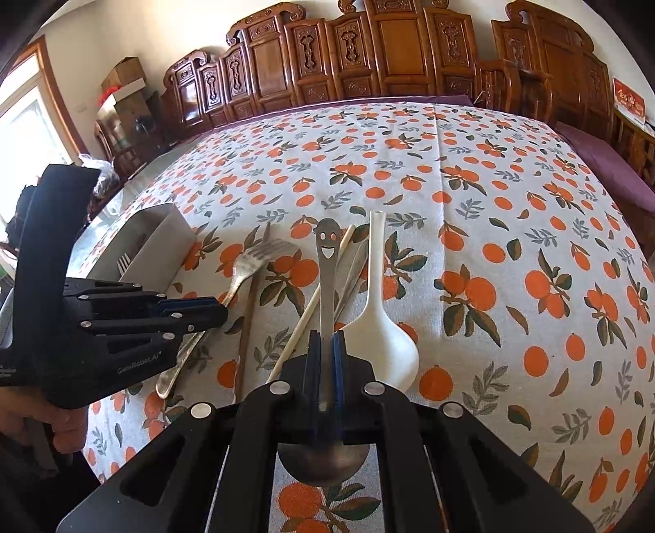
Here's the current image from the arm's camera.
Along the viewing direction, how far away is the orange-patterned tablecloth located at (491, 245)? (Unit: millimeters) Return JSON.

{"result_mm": 176}

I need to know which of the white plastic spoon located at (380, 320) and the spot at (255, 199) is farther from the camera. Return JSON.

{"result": "spot at (255, 199)"}

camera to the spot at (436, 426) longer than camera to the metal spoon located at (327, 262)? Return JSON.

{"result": false}

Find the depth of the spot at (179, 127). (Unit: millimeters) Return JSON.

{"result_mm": 1445}

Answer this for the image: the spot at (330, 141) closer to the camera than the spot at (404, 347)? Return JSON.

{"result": false}

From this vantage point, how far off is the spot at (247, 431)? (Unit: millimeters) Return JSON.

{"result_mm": 56}

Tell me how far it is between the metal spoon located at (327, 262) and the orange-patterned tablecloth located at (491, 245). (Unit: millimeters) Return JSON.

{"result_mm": 140}

